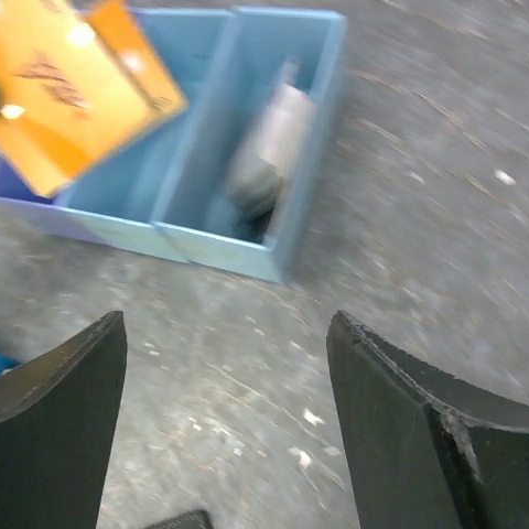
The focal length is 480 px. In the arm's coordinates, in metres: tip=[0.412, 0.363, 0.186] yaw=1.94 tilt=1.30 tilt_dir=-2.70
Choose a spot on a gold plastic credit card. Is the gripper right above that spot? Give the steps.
Gold plastic credit card: at (73, 82)
Going straight down, the gripper lands at: (297, 394)
Error right in the picture ~ -0.068 m
Error up in the picture ~ 0.111 m
Picture right, in the arm's axes = (cos(yaw), sin(yaw)) = (cos(1.94), sin(1.94)) = (-0.361, 0.933)
Picture up, in the arm's axes = (-sin(yaw), cos(yaw)) = (-0.933, -0.361)
Move = error right * picture right + error up * picture up = -0.068 * (-0.361, 0.933) + 0.111 * (-0.933, -0.361) = (-0.079, -0.104) m
Target = tip + move = (0.412, 0.363) + (-0.079, -0.104) = (0.333, 0.259) m
Length of the move = sqrt((-0.079)**2 + (-0.104)**2) = 0.131 m
Lined up (within 0.02 m)? 0.131 >= 0.02, so no
